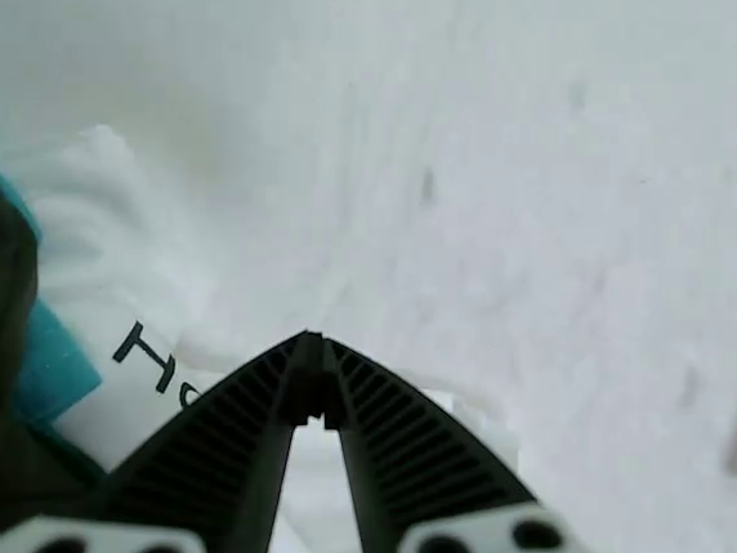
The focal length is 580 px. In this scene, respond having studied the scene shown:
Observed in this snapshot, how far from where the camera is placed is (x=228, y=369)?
0.616 feet

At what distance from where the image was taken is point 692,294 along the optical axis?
183 millimetres

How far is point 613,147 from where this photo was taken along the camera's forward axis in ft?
0.581

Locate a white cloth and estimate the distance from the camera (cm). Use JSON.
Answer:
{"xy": [108, 244], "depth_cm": 15.7}

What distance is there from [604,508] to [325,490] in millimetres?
91

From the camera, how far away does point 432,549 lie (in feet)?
0.247

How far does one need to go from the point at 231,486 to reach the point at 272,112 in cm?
12.1

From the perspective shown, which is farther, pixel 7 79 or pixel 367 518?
pixel 7 79

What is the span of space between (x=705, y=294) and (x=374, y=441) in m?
0.135

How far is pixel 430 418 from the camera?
0.103m

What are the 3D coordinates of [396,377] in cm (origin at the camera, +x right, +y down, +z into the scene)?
(0.5, 2.0, 11.5)

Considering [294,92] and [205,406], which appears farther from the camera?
[294,92]

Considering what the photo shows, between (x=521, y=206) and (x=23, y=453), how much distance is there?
0.482ft

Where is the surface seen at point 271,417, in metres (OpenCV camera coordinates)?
(-0.017, 0.025, 0.103)

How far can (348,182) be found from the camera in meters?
0.179

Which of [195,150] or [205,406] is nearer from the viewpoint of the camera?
[205,406]

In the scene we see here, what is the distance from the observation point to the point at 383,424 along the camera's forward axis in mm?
102

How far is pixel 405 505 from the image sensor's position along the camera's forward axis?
0.084 m
